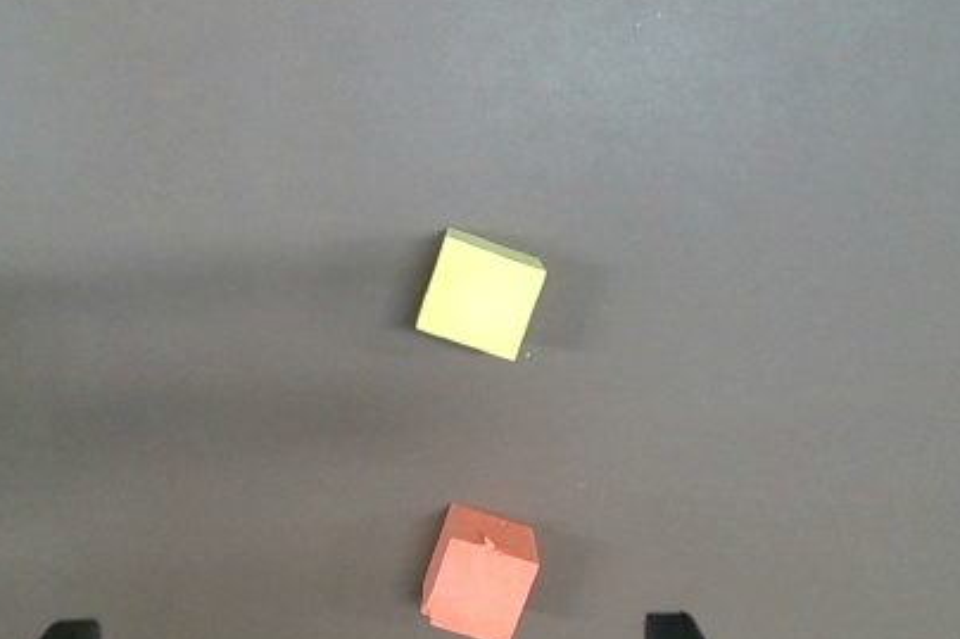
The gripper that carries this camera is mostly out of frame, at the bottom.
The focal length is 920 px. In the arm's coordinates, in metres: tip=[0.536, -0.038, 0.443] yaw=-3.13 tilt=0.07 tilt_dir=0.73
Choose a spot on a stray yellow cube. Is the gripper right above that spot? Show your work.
Stray yellow cube: pixel (483, 290)
Going straight down, the gripper lands at: (446, 289)
Error right in the image ≈ 0.022 m
Error up in the image ≈ 0.000 m
Image right, in the arm's axes = (cos(yaw), sin(yaw)) = (cos(-3.13), sin(-3.13)) = (-1.000, -0.012)
Image up, in the arm's axes = (-sin(yaw), cos(yaw)) = (0.012, -1.000)
Move = error right × image right + error up × image up = 0.022 × (-1.000, -0.012) + 0.000 × (0.012, -1.000) = (-0.022, 0.000) m
Target = tip + move = (0.536, -0.038) + (-0.022, 0.000) = (0.514, -0.038) m
Length of the move = √((-0.022)² + 0.000²) = 0.022 m
Lined up (within 0.02 m)? 0.022 ≥ 0.02, so no
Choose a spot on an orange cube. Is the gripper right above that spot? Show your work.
Orange cube: pixel (483, 568)
Going straight down, the gripper lands at: (446, 289)
Error right in the image ≈ 0.021 m
Error up in the image ≈ -0.177 m
Image right, in the arm's axes = (cos(yaw), sin(yaw)) = (cos(-3.13), sin(-3.13)) = (-1.000, -0.012)
Image up, in the arm's axes = (-sin(yaw), cos(yaw)) = (0.012, -1.000)
Move = error right × image right + error up × image up = 0.021 × (-1.000, -0.012) + (-0.177) × (0.012, -1.000) = (-0.023, 0.177) m
Target = tip + move = (0.536, -0.038) + (-0.023, 0.177) = (0.513, 0.139) m
Length of the move = √((-0.023)² + 0.177²) = 0.178 m
Lined up (within 0.02 m)? 0.178 ≥ 0.02, so no
